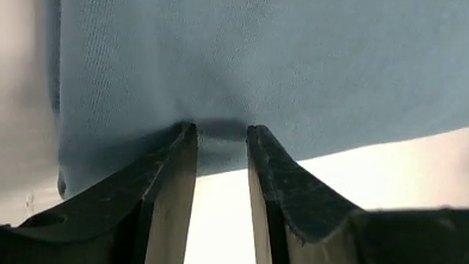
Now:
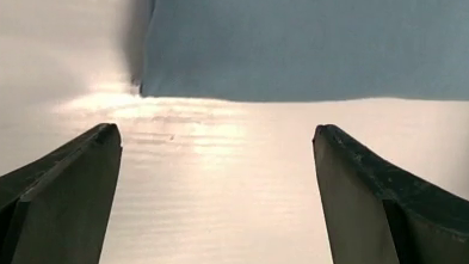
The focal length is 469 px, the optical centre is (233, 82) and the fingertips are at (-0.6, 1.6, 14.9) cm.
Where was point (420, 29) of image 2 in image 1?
[411, 66]
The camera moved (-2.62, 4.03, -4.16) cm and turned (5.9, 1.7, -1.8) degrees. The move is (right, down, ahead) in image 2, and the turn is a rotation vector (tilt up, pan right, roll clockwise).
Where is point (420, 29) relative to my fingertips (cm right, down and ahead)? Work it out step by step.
Match in image 1: (411, 66)
Lens distortion: small
Without the rotation = (411, 66) rotated by (-5.9, -1.7, 1.8) degrees = (395, 120)
Parallax in y = 120 − 29 = 91 px
Pixels from centre = 120 − 82 = 38 px
Depth = (focal length × move down − pixels from centre × move ahead) ÷ parallax = (469 × 4.03 − 38 × (-4.16)) ÷ 91 = (1890.07 − (-158.08)) ÷ 91 = 2048.15 ÷ 91 = 22.5 cm
Right of the camera = (x − centre x) × depth ÷ focal length = (420 − 233) × 22.5 ÷ 469 = 9.0 cm
Down from the camera = (y − centre y) × depth ÷ focal length = (29 − 82) × 22.5 ÷ 469 = -2.5 cm
Offset = (right, down, depth) − fingertips = (9.0, -2.5, 22.5) − (-0.6, 1.6, 14.9) = (9.6, -4.1, 7.6) cm
Would the fingertips close on that exact spot? no
